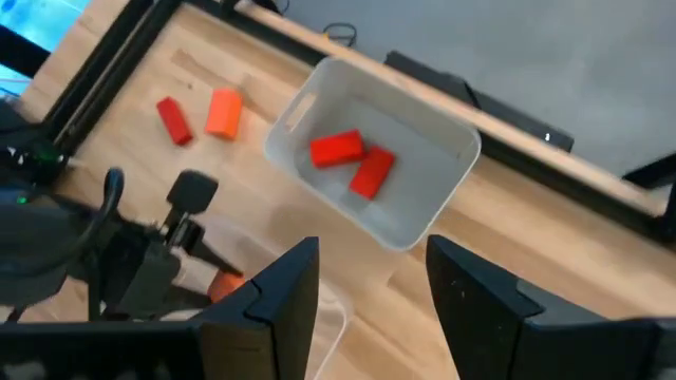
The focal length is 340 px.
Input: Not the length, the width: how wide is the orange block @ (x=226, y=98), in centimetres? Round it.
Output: 4
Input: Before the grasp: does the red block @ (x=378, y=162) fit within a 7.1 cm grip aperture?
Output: Yep.
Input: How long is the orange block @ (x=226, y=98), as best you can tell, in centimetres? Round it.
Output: 7
